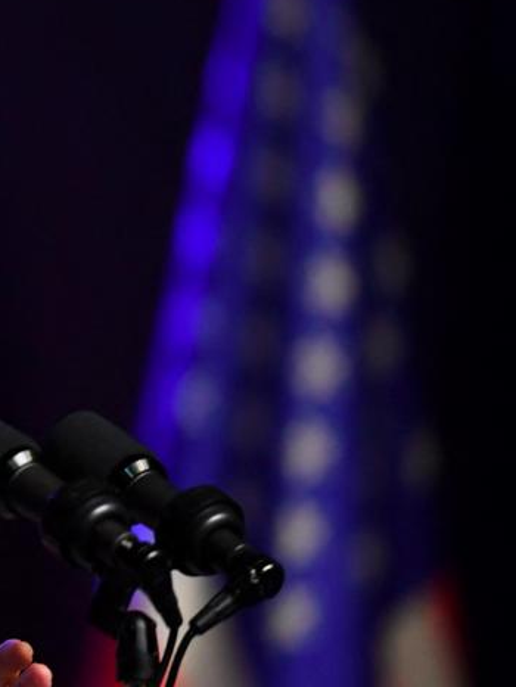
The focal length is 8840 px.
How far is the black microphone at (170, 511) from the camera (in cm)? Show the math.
Edge pixels: (48, 436), (284, 582)
Real size parallel to the image plane: about 14.8 cm
Apparent size = sqrt((284 - 48)^2 + (582 - 436)^2) = 278 px
Distance from the camera = focal length * real size / apparent size = 8840 * 14.8 / 278 = 470.6 cm
